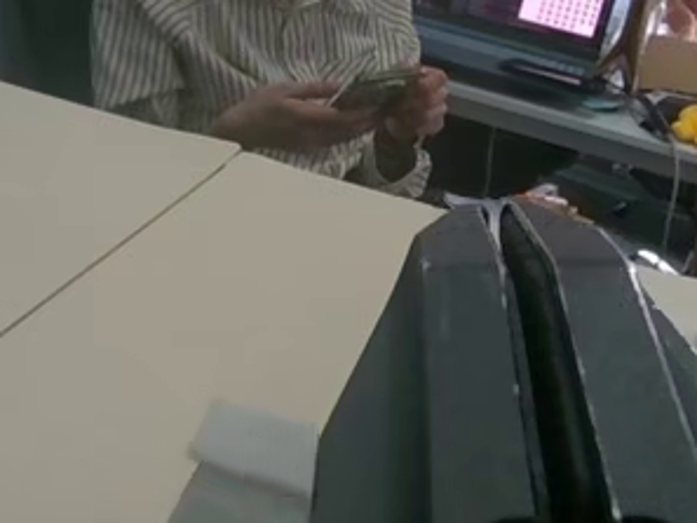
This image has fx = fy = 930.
which one is more distant the point at x=578, y=352 or the person at x=259, y=22
The person at x=259, y=22
Measure the person at x=259, y=22 to the point at x=585, y=231, straight line.
1174mm
What depth does the camera see the point at x=165, y=45 at?
1175mm
How far is it from the point at x=578, y=352 over to the point at x=536, y=19?
1682mm
depth check: the point at x=536, y=19 vs the point at x=442, y=287, which is farther
The point at x=536, y=19
What's the range from the camera to the point at x=85, y=310?
542mm
Which object, the point at x=585, y=231 or the point at x=627, y=50, has more distance to the camera?
The point at x=627, y=50
